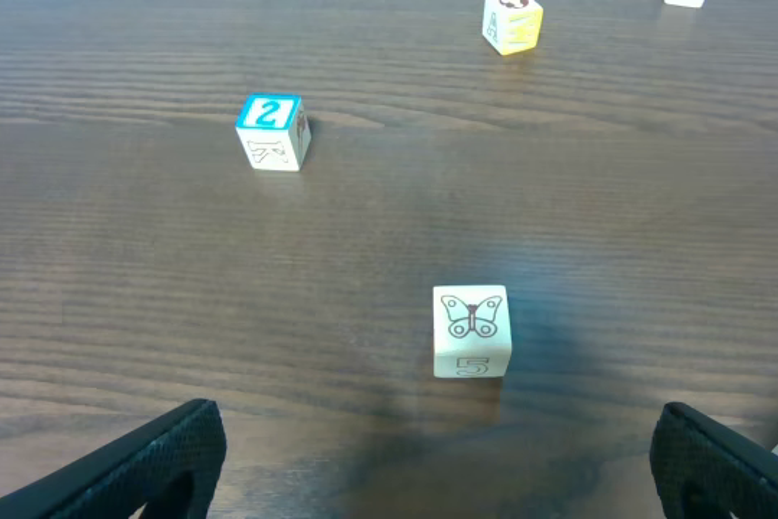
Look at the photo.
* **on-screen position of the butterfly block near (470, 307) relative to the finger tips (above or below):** above
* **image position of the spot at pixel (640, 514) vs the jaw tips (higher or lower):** lower
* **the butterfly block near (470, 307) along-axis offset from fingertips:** 88 mm
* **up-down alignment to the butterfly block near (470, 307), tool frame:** down: 26 mm
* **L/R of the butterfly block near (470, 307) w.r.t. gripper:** right
